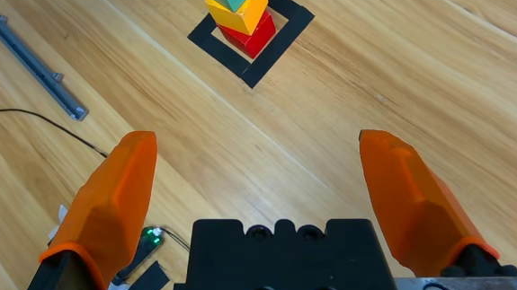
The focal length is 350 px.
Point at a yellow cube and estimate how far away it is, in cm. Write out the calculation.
Location: (243, 21)
Edges: (215, 20), (267, 4)
Apparent size = √((267 − 215)² + (20 − 4)²) = 54 px
Physical size ≈ 5.1 cm
Depth = focal length × physical size / apparent size = 350 × 5.1 / 54 = 33.1 cm
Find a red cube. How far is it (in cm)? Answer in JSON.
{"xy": [249, 44], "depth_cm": 35.6}
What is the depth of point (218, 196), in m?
0.362
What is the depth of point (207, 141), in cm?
37.6
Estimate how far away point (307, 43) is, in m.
0.370
